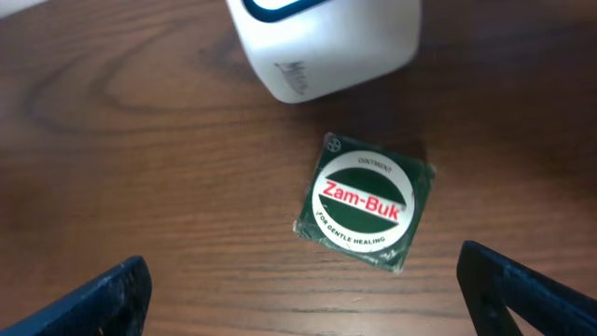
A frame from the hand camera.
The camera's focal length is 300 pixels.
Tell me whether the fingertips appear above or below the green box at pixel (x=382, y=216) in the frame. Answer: below
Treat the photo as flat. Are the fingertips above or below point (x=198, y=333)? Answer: above
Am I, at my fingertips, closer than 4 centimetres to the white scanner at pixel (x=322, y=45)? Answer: no
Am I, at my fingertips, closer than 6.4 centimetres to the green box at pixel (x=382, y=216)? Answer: no
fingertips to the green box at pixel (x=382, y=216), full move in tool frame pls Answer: right: 4.9 centimetres, down: 2.5 centimetres, forward: 7.2 centimetres
